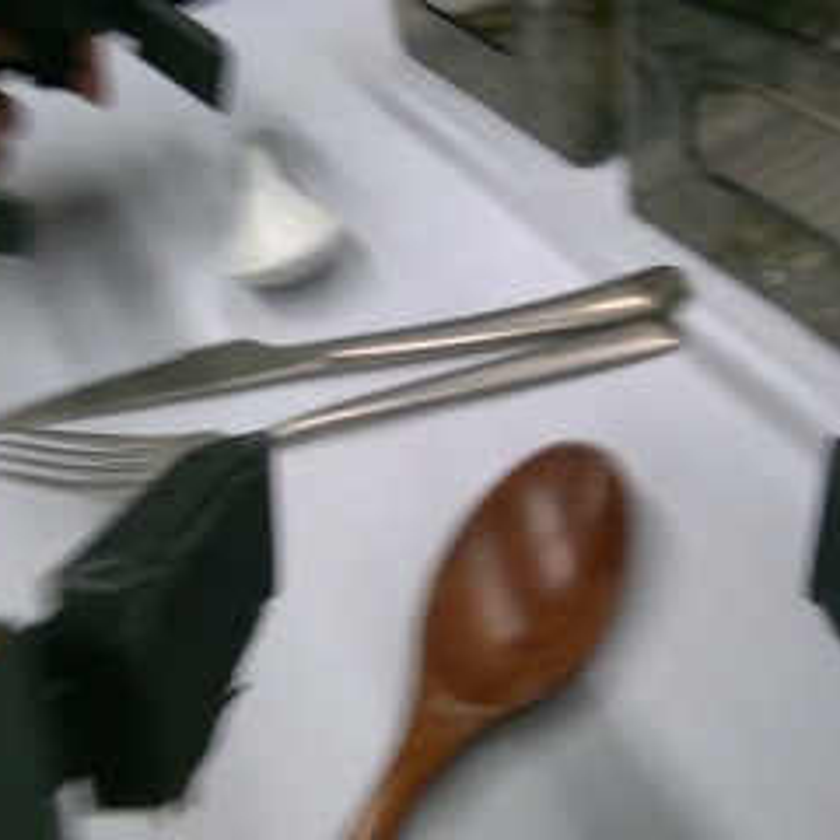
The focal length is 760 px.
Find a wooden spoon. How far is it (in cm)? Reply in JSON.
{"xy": [526, 586], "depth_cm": 16.3}
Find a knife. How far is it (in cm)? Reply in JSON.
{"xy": [236, 365], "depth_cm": 24.2}
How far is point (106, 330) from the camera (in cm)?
27.1
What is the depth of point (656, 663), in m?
0.162
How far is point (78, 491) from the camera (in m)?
0.224
